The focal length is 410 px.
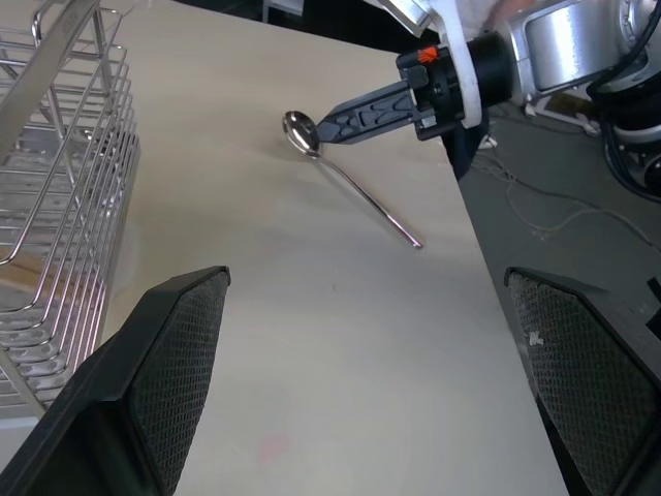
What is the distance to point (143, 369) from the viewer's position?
61 millimetres

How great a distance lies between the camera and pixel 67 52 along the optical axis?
0.151 metres

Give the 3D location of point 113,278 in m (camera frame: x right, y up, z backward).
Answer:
(-0.127, -0.017, -0.237)

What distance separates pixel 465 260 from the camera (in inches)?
12.56

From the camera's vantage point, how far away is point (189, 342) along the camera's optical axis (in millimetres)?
77

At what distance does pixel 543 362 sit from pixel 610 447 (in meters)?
0.023

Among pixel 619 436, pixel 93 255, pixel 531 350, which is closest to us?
pixel 619 436

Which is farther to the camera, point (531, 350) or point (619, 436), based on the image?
point (531, 350)

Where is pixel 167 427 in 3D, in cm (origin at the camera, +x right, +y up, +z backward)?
(-2.7, -3.0, -6.8)

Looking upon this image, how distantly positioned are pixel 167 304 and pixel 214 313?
0.062ft

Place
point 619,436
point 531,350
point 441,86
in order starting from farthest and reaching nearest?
point 441,86
point 531,350
point 619,436

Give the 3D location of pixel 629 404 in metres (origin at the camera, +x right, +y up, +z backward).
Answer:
(0.045, -0.023, -0.061)

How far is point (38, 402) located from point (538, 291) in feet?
0.575

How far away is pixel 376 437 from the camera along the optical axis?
0.672 feet

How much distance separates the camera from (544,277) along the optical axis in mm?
88

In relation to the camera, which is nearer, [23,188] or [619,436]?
[619,436]

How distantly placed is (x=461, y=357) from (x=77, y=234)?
219 millimetres

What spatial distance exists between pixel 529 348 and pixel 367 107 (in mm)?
226

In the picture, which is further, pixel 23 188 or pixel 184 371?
pixel 23 188

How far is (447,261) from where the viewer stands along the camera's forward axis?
313 mm

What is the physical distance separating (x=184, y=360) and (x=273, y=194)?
25.3 cm

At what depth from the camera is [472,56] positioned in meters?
0.266

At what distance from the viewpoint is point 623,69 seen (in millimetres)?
253
